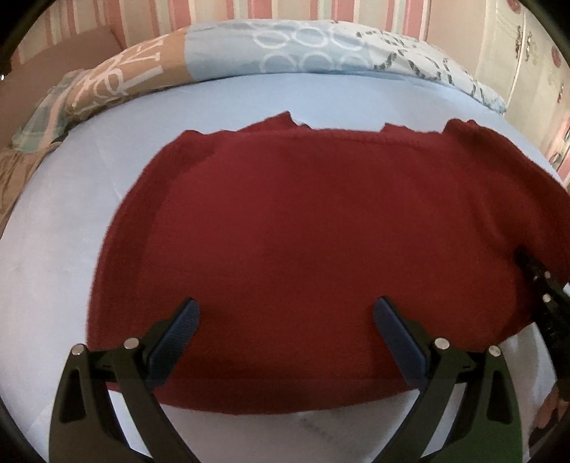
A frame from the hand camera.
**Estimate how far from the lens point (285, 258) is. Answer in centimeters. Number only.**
12.1

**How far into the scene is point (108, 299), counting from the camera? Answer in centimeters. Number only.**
9.4

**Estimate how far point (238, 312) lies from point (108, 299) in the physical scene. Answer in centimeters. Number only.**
8.1

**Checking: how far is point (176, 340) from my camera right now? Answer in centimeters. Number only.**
7.8

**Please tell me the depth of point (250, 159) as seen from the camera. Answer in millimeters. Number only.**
171

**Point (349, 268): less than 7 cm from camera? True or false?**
False.

